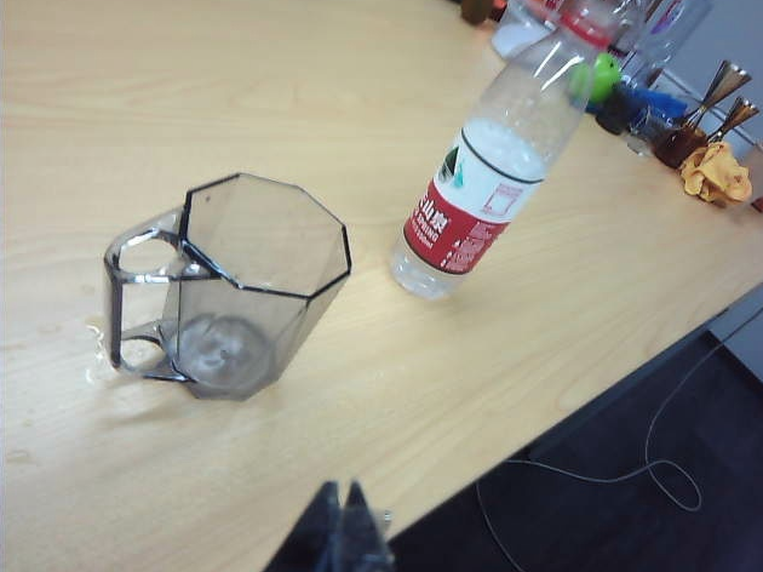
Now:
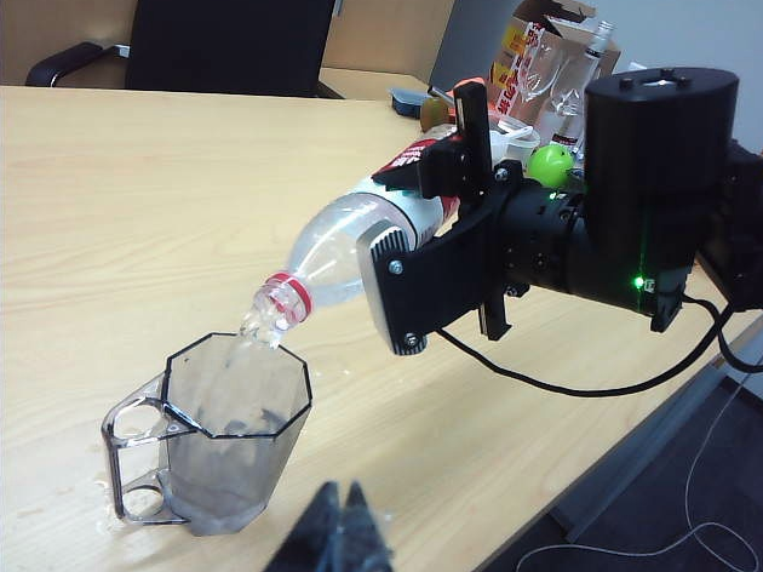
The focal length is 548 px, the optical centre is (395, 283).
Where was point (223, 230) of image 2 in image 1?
[240, 79]
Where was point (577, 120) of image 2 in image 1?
[631, 31]
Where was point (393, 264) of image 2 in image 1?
moved
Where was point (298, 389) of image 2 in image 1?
[335, 254]
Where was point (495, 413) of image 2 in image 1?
[517, 322]
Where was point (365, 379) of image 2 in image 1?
[386, 266]
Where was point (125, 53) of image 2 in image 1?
out of view
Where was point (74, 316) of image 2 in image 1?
[68, 142]
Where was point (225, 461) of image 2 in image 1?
[247, 318]
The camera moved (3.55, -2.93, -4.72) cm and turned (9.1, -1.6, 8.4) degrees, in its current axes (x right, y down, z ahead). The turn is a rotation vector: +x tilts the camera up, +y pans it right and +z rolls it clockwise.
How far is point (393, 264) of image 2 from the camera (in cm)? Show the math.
Same point in image 1: it moved, so can't triangulate
Estimated depth ≈ 28.9 cm
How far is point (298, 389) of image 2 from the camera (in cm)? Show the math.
Same point in image 1: (335, 254)
Lens distortion: small
With the camera's turn undone = (335, 254) rotated by (-9.1, 1.6, -8.4) degrees = (353, 349)
Shift in x = 353 - 298 = 55 px
Pixels from centre = 353 - 395 = -42 px
Depth = (focal length × move right - pixels from centre × move ahead) / shift = (548 × 3.55 - (-42) × (-4.72)) / 55 = (1945.4 - 198.24) / 55 = 1747.16 / 55 = 31.8 cm
